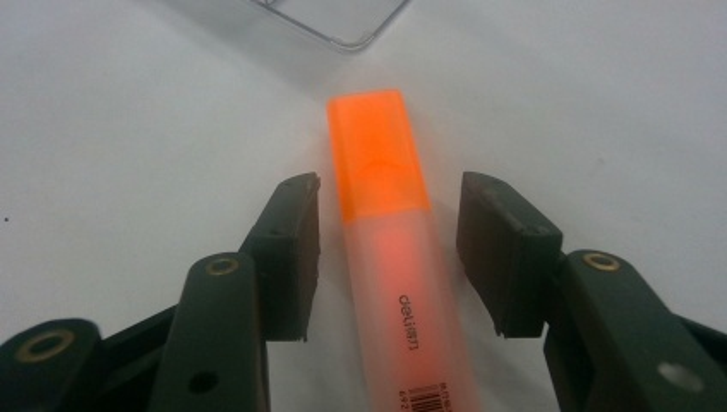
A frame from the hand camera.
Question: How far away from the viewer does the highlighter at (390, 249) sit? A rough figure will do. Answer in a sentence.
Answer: In this image, the depth of the highlighter at (390, 249) is roughly 9 cm.

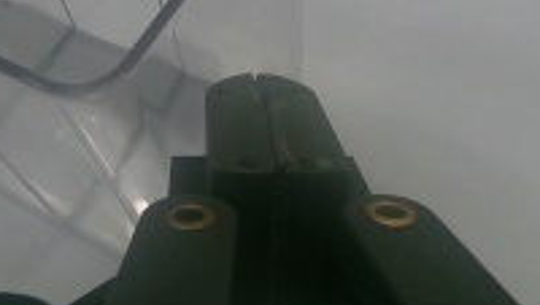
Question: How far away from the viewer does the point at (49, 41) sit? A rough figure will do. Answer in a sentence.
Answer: In this image, the depth of the point at (49, 41) is roughly 19 cm.

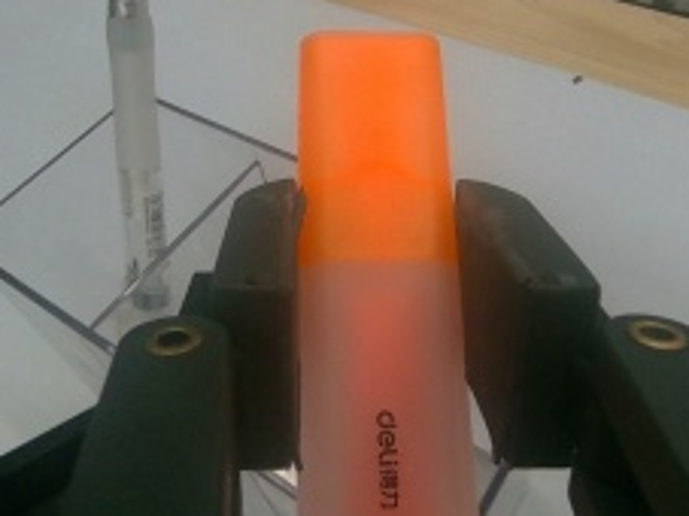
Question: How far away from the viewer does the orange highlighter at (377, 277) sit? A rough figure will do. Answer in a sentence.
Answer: In this image, the depth of the orange highlighter at (377, 277) is roughly 10 cm.

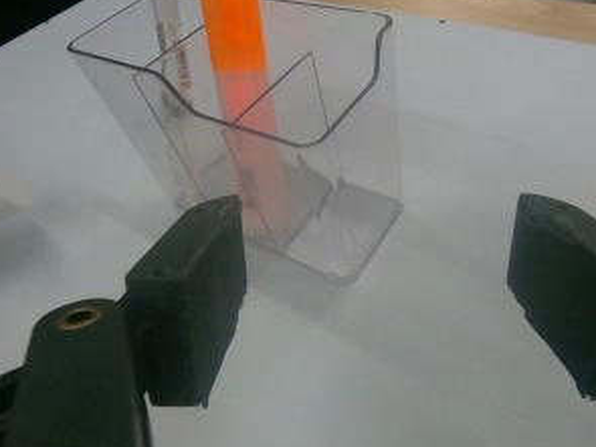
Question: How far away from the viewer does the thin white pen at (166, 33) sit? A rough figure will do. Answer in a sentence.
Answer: In this image, the depth of the thin white pen at (166, 33) is roughly 22 cm.

